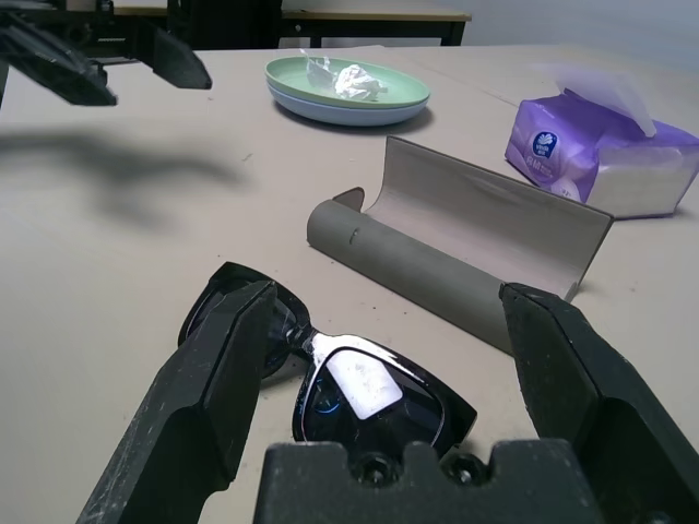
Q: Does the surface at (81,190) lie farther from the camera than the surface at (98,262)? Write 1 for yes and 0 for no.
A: 1
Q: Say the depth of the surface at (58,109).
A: Approx. 40.9cm
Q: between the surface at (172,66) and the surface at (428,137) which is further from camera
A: The surface at (428,137)
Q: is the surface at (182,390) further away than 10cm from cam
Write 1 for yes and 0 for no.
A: 0
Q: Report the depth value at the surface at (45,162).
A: Approx. 32.3cm
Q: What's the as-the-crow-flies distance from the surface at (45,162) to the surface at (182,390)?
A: Approx. 33.2cm
